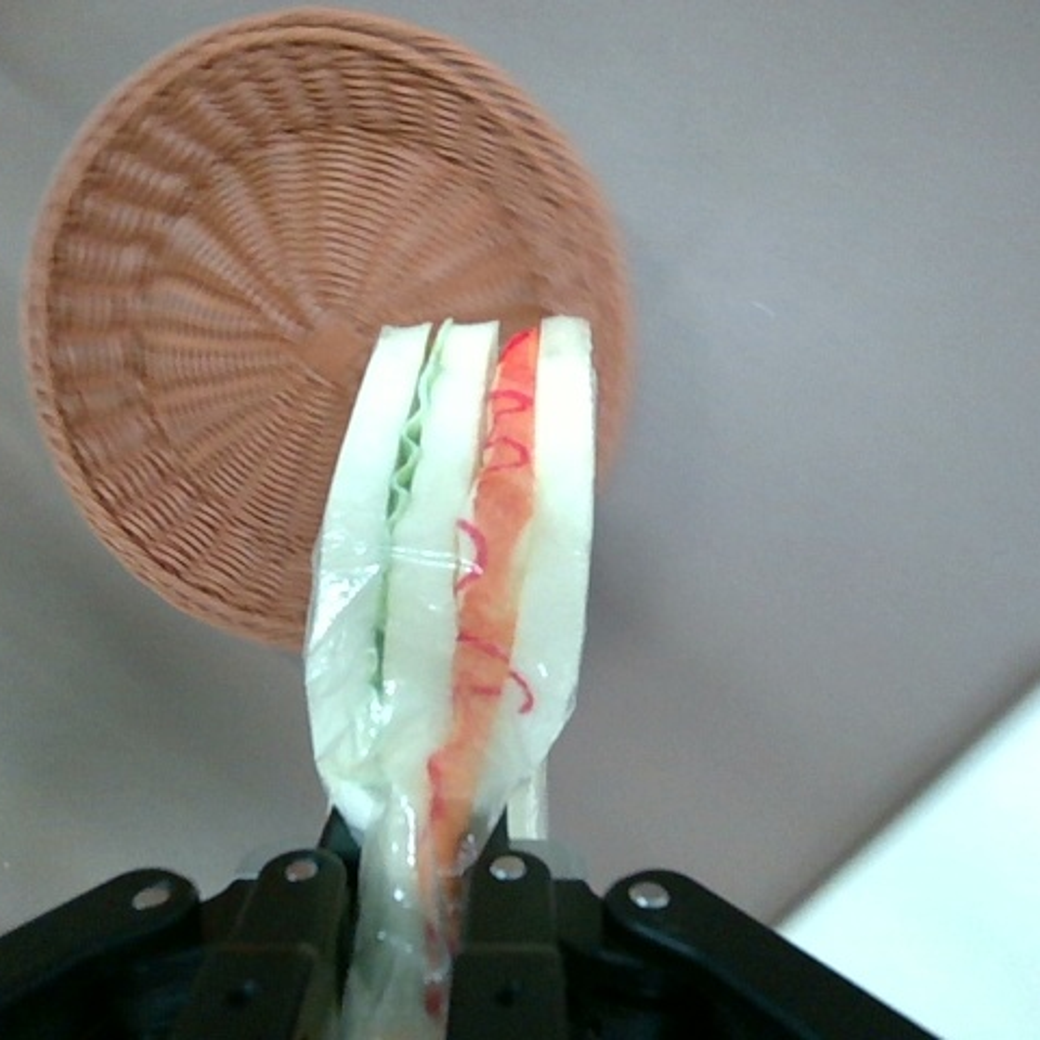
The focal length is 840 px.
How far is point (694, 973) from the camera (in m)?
0.10
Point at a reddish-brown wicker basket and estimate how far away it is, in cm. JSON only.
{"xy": [310, 178], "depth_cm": 41.8}
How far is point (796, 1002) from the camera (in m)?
0.09
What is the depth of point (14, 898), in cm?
53.6
